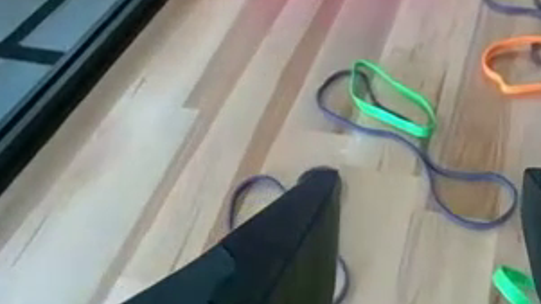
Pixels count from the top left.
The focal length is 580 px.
Input: How much farther off is point (x=248, y=54) than point (x=144, y=236) in inches? Roughly is fine. Return JSON.
Output: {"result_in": 4}
Input: Point (x=416, y=166) and point (x=302, y=69): which of them is farther from the lens? Return JSON.
Output: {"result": "point (x=302, y=69)"}
Input: How far is it from point (x=248, y=54) over to point (x=416, y=166) in inches? Roughly is fine. Return JSON.
Output: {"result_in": 6}
Input: camera to point (x=169, y=31) longer than camera to point (x=475, y=146)? Return JSON.
Output: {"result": true}
Input: Measure the straight-line distance from point (x=169, y=31) to point (x=97, y=9). I need it in inches. Roughly is fine. Return JSON.
Output: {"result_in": 72}
